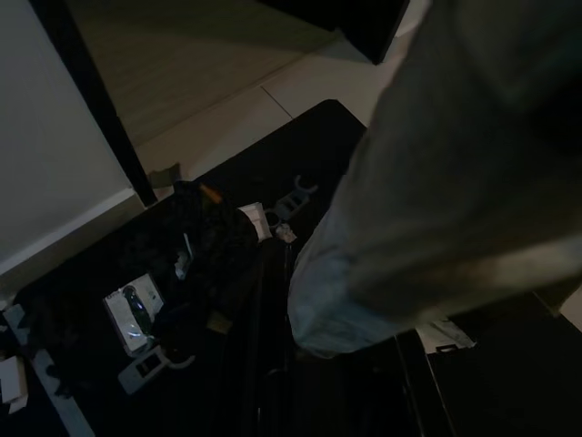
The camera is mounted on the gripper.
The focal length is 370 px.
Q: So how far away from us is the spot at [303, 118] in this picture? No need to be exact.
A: 0.99 m.
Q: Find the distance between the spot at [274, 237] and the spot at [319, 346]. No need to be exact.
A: 0.78 m.
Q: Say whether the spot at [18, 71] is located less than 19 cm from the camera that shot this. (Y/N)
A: N.
